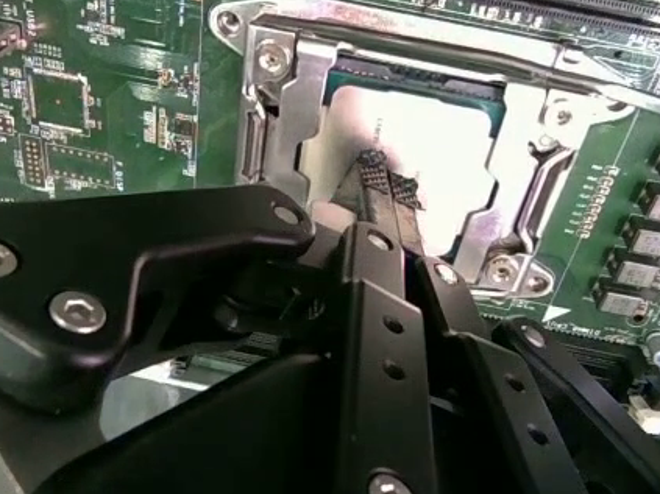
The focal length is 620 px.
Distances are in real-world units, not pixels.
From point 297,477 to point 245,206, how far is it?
5.2 cm

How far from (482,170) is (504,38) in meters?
0.032

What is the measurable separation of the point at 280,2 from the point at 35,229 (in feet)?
0.285

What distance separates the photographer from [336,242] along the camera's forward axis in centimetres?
12.2

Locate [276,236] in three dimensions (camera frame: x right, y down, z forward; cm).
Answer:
(-0.9, -0.2, 10.6)

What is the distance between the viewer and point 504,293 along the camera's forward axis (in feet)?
0.580

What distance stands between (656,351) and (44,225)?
0.542 feet

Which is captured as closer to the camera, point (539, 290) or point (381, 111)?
point (381, 111)

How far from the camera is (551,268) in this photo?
6.89 inches

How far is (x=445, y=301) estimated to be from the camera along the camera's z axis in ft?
0.377

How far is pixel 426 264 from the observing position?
125 millimetres

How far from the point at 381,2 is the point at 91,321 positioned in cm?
10.1

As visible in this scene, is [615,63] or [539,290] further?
[539,290]

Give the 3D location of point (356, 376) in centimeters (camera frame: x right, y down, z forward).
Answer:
(0.3, 1.6, 7.7)

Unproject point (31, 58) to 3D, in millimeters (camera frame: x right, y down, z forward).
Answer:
(-78, -49, 160)

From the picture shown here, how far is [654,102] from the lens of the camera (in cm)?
14.5

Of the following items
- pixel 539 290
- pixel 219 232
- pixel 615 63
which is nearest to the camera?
pixel 219 232

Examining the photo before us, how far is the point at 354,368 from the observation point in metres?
0.079

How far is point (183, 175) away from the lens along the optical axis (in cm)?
17.3

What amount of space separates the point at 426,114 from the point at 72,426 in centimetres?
10.6

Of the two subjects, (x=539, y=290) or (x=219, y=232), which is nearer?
(x=219, y=232)

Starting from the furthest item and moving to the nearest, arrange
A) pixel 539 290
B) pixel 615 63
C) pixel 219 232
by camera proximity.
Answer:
pixel 539 290 → pixel 615 63 → pixel 219 232

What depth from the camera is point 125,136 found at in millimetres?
169
